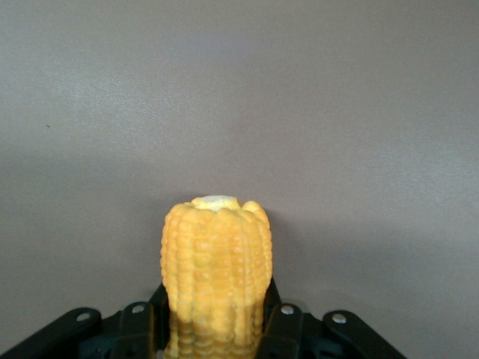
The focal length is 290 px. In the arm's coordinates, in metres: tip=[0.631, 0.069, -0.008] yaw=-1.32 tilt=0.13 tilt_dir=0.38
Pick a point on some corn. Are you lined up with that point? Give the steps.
Corn: at (217, 254)
Spot straight below the gripper: (222, 286)
Error right in the image ≈ 0.002 m
Error up in the image ≈ 0.029 m
Image right, in the arm's axes = (cos(yaw), sin(yaw)) = (cos(-1.32), sin(-1.32)) = (0.248, -0.969)
Image up, in the arm's axes = (-sin(yaw), cos(yaw)) = (0.969, 0.248)
Move = error right · image right + error up · image up = 0.002 · (0.248, -0.969) + 0.029 · (0.969, 0.248) = (0.029, 0.005) m
Goal = tip + move = (0.631, 0.069) + (0.029, 0.005) = (0.660, 0.074) m
Length of the move = √(0.029² + 0.005²) = 0.029 m
Lined up (within 0.02 m)? 0.029 ≥ 0.02, so no
